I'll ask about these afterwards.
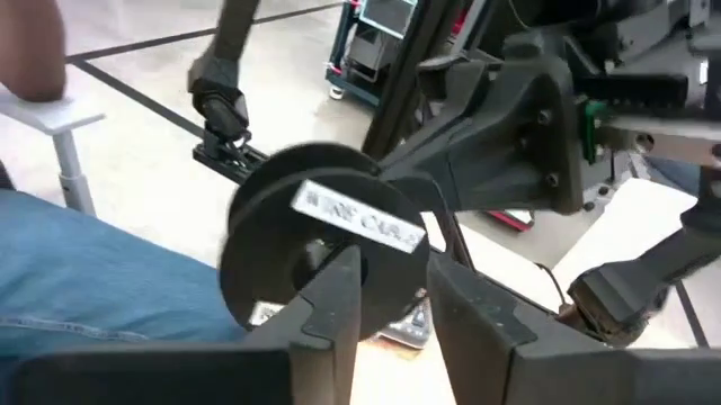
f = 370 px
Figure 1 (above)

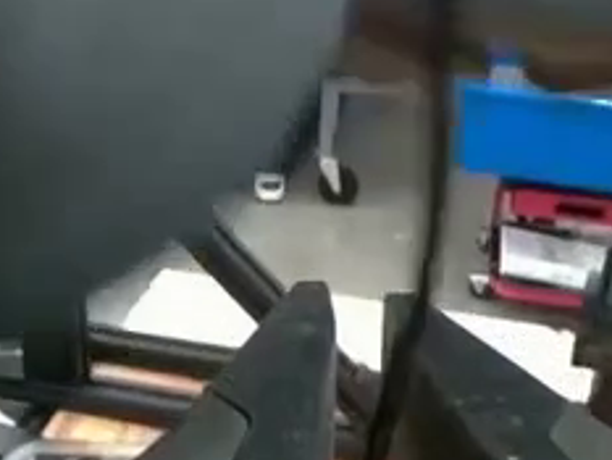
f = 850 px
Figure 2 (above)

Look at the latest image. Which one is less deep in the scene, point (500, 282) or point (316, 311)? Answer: point (316, 311)
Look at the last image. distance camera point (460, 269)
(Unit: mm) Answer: 2190
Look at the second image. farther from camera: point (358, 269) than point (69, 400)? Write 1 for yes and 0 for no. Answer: 1
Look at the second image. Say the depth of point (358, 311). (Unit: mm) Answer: 677
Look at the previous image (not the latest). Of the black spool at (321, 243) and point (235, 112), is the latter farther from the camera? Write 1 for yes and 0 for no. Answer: 1
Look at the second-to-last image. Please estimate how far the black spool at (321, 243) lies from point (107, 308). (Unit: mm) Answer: 548
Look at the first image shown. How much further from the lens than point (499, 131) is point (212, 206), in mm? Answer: 1339
